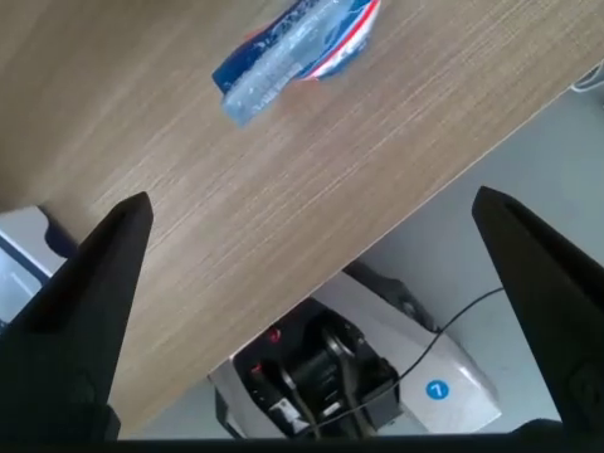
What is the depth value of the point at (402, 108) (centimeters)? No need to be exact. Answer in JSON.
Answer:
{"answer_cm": 35}
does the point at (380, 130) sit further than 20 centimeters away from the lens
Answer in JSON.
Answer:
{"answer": true}
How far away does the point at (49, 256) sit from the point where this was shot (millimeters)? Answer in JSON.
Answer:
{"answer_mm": 380}
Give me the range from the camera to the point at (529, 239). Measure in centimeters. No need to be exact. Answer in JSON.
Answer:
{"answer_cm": 10}
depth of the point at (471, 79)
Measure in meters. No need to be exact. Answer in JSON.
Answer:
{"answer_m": 0.34}
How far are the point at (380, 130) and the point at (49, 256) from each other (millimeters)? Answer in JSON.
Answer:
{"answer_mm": 328}
